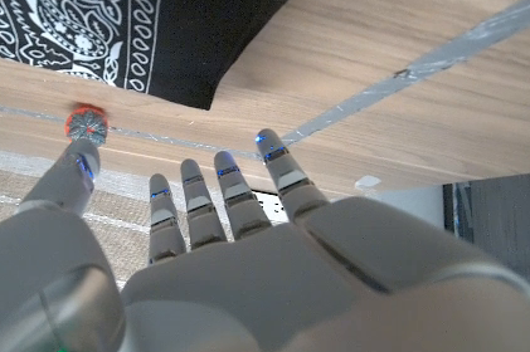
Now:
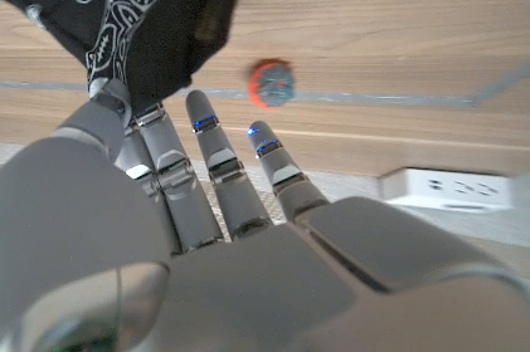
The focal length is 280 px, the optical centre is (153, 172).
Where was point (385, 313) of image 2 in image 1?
on the gripper
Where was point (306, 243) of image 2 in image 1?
on the gripper
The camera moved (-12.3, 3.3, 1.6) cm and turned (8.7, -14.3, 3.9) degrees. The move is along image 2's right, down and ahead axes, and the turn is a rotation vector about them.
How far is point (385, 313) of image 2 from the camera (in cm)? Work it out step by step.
In image 1: it moves with the camera, so can't triangulate
Depth by eye ≈ 5.1 cm
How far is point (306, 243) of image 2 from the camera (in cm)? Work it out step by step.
In image 1: it moves with the camera, so can't triangulate
Depth by eye ≈ 6.6 cm
